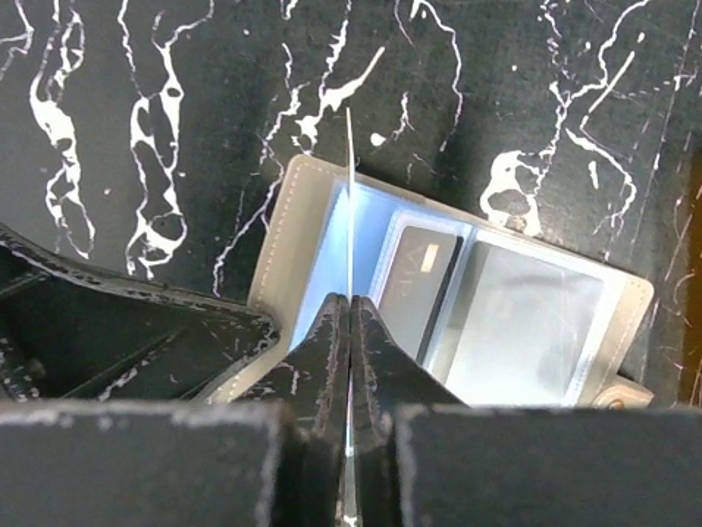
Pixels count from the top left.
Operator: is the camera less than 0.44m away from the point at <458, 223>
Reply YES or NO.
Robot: YES
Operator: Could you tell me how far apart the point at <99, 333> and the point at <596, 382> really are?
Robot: 0.189m
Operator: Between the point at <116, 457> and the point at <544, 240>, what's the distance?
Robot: 0.227m
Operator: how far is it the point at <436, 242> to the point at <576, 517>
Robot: 0.195m
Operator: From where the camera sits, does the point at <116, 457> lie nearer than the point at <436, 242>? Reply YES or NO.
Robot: YES
